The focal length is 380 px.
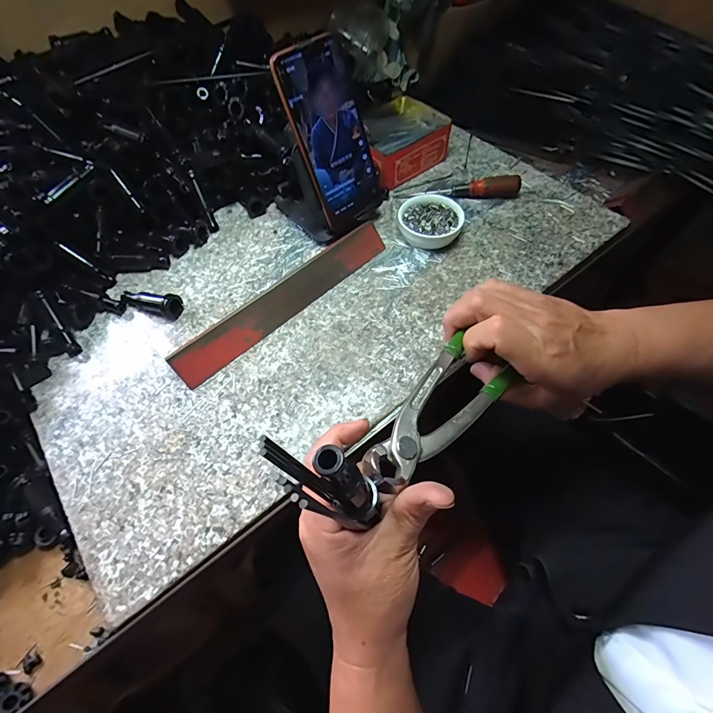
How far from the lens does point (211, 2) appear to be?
1.765 feet

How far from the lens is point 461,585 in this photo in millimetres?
521

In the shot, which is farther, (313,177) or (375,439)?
(313,177)

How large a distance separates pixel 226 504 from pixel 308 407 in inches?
3.99

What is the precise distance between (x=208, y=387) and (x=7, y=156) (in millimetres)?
333

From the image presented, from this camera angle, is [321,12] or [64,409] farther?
[321,12]

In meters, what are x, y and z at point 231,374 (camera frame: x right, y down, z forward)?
(-0.119, 0.017, 0.361)

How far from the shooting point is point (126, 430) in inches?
13.19

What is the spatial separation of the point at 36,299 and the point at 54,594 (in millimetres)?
266

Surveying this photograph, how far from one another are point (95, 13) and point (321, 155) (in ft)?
1.262

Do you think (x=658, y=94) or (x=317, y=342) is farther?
(x=658, y=94)

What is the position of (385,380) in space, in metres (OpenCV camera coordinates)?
(0.027, 0.022, 0.352)

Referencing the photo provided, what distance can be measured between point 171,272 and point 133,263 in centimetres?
4.1

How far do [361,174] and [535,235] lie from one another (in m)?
0.215

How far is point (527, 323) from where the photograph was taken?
0.824 ft

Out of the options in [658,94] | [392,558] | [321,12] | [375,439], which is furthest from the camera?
[321,12]

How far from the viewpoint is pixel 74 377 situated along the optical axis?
36.7cm

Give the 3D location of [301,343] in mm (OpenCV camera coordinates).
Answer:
(-55, -13, 377)

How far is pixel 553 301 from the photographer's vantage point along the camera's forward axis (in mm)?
274

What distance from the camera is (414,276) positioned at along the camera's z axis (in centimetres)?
41.9

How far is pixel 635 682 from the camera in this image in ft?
0.652

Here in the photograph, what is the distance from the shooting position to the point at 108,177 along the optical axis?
1.399 feet

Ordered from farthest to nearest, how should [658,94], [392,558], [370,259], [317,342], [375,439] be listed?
1. [658,94]
2. [370,259]
3. [317,342]
4. [375,439]
5. [392,558]
